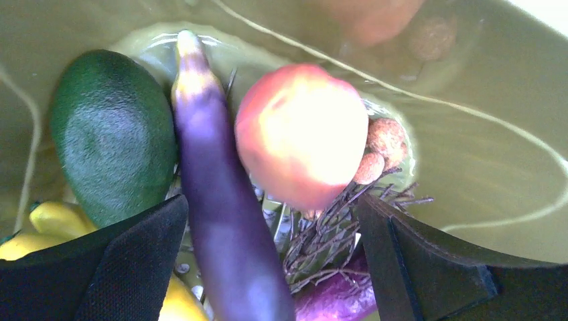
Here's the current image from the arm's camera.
My fingers vs the yellow fruit at x=57, y=217: how far apart, left to right?
Answer: 11.0 centimetres left
How far does the yellow fruit at x=57, y=217 lie from the point of view of this shot?
Answer: 14.7 centimetres
